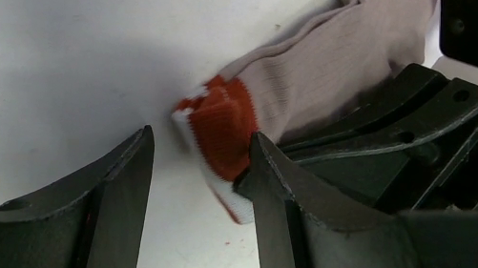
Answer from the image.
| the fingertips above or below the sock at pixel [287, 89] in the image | Below. |
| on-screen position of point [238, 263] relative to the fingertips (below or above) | Below. |
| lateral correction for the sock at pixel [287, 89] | Right. |
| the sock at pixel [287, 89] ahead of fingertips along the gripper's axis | 3.0cm. |
